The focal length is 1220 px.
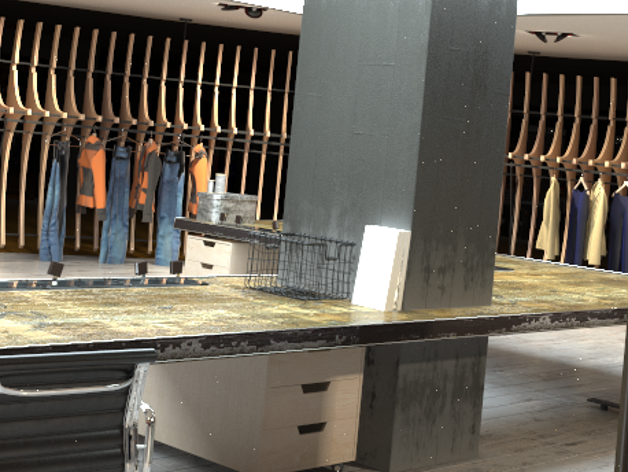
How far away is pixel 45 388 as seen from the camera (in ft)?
11.0

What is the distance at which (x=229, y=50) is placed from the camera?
20.5m

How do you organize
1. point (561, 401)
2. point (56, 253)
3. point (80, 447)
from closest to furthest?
point (80, 447), point (561, 401), point (56, 253)

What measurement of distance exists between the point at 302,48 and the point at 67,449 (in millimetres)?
3139

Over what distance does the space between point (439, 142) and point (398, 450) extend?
1428 millimetres

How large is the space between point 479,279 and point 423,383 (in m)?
0.59

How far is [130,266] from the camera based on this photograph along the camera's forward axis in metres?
13.2

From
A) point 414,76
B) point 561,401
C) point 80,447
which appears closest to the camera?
point 80,447

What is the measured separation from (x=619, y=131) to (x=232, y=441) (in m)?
16.5

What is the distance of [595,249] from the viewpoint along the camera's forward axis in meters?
12.7

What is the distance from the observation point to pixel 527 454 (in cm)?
616

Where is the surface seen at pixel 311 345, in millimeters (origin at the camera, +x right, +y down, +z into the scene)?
(-3, 420, 4814)

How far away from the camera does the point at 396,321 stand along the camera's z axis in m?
5.21

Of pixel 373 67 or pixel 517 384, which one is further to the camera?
pixel 517 384

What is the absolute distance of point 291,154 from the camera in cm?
618

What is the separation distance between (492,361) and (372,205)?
3455mm

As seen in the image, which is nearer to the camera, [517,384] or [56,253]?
[517,384]

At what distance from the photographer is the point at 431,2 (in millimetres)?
5493

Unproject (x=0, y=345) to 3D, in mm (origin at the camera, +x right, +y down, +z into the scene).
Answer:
(-978, 336, 4025)

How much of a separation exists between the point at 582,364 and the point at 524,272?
144 cm

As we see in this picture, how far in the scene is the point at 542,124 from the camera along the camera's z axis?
13.8 meters

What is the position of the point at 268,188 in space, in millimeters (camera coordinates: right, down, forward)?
(-992, -1046, 26961)

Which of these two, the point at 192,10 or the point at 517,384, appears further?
the point at 192,10
